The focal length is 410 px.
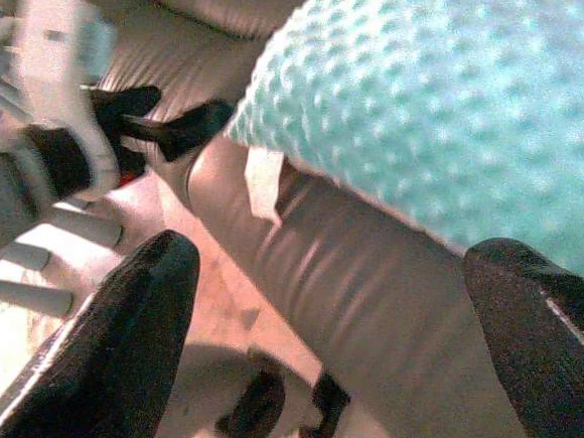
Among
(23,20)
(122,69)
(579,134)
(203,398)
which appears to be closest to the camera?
(579,134)

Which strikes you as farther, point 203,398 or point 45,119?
point 203,398

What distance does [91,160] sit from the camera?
0.856 ft

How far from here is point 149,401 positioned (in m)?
0.07

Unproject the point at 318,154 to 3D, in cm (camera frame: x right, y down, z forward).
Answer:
(1.7, -3.9, 24.8)

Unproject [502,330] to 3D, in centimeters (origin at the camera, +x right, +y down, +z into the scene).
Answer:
(4.5, 2.4, 8.4)

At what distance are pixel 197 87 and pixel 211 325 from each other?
569 mm

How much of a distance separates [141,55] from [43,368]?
2.170ft

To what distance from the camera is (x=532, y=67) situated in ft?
0.55

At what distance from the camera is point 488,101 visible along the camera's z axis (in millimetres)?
172

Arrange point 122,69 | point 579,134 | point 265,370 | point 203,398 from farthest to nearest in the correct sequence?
point 122,69
point 265,370
point 203,398
point 579,134

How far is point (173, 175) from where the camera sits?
50.9 centimetres

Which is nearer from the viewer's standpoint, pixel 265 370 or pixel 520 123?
pixel 520 123

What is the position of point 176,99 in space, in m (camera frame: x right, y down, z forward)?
(-0.151, -0.157, 0.535)

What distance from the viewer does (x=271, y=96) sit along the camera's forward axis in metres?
0.26

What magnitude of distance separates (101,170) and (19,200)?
0.168 ft

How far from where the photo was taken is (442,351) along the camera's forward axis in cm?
25.6

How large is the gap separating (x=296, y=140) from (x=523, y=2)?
13.7 cm

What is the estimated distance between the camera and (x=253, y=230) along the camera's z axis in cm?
38.3

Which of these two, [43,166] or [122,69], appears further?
[122,69]

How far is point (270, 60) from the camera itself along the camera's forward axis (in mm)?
271

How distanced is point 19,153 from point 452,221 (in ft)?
0.77

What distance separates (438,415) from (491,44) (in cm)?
21.5
